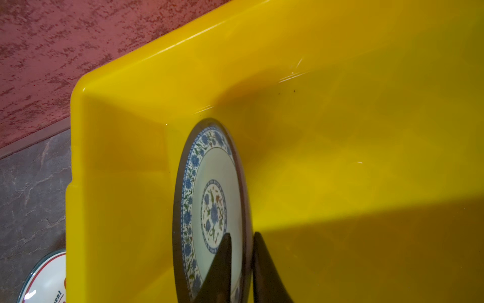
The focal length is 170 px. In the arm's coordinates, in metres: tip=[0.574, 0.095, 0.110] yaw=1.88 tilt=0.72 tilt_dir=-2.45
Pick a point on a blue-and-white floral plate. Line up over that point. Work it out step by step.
Blue-and-white floral plate: at (209, 183)
Where the gripper would land: (262, 216)
Error right in the image: about -0.031 m
Error up in the image: about 0.031 m
Image right, in the arm's axes = (cos(yaw), sin(yaw)) = (cos(1.88), sin(1.88)) = (-0.304, 0.953)
Image up, in the arm's axes = (-sin(yaw), cos(yaw)) = (-0.953, -0.304)
Move = error right * image right + error up * image up = -0.031 * (-0.304, 0.953) + 0.031 * (-0.953, -0.304) = (-0.020, -0.039) m
New position = tip + move = (0.574, 0.095) + (-0.020, -0.039) = (0.554, 0.056) m
Distance to move = sqrt((-0.020)^2 + (-0.039)^2) = 0.044 m
Lined up already (within 0.02 m)? 0.044 >= 0.02, so no
